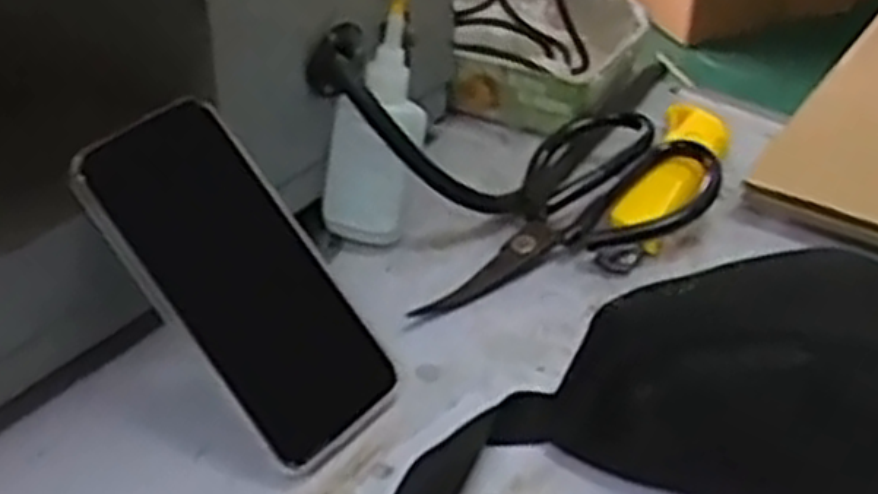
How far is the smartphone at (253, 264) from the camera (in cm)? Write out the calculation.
Edge pixels: (129, 125), (352, 437)
True size parallel to the image plane ~ 16.8 cm
Size in pixels = sqrt((352 - 129)**2 + (437 - 125)**2) = 384 px
Focal length ~ 1160 px
Distance from the camera = focal length * true size / size in pixels = 1160 * 16.8 / 384 = 50.8 cm
